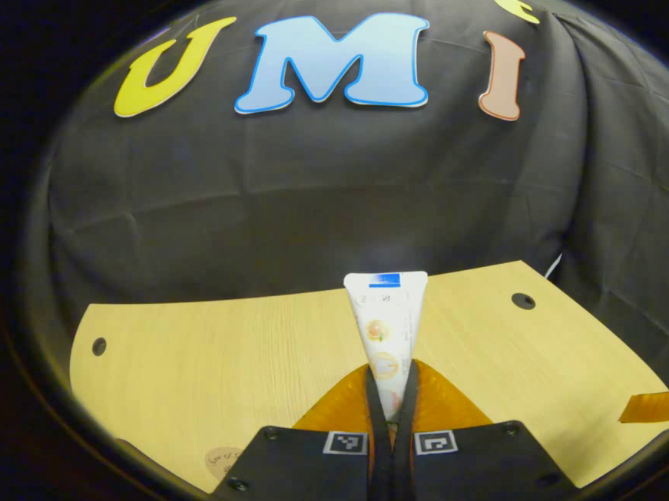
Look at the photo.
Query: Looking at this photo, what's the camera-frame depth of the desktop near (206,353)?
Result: Measured from the camera, the desktop near (206,353) is 33.4 cm away.
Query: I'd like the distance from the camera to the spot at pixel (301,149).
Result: From the viewpoint of this photo, the spot at pixel (301,149) is 49.8 cm away.
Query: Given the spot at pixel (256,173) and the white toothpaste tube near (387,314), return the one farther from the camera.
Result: Seen from the camera, of the spot at pixel (256,173) and the white toothpaste tube near (387,314) the further one is the spot at pixel (256,173).
